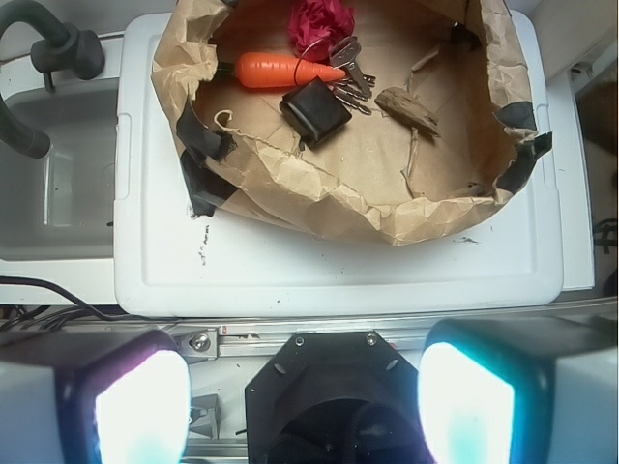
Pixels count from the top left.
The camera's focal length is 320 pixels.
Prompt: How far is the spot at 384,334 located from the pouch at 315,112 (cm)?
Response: 20.7 centimeters

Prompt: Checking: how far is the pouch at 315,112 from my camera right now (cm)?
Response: 27.1 centimeters

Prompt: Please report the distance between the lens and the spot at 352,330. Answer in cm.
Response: 28.9 centimeters

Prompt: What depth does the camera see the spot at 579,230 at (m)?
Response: 0.295 meters

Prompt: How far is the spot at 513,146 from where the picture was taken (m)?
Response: 0.186 meters

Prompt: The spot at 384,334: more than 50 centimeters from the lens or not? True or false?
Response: false

